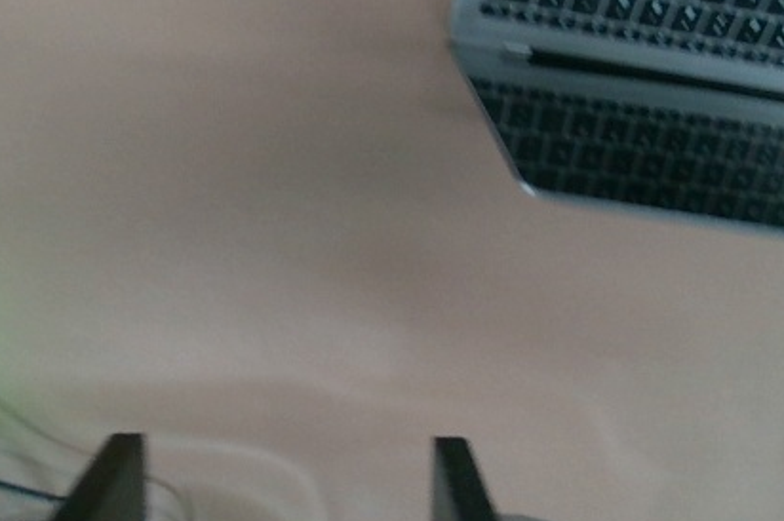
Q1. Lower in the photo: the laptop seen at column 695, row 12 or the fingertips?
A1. the fingertips

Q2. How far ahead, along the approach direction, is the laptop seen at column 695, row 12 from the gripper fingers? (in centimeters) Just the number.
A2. 24.9

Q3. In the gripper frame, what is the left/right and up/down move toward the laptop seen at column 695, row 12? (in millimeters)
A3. 206 right, then 138 up

